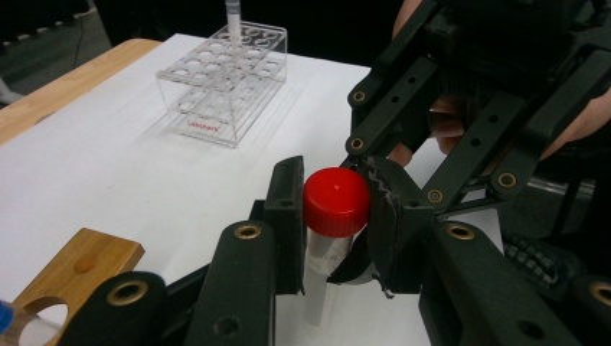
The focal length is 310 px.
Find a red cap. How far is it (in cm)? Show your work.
Location: (336, 192)
Edges: (335, 167), (335, 237)
Span in pixels = 237 - 167 = 70 px
Physical span ≈ 2.1 cm
Distance = focal length × physical span / span in pixels = 310 × 2.1 / 70 = 9.3 cm
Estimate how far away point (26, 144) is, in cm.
32.9
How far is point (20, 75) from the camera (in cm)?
155.3
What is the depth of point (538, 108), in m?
0.109
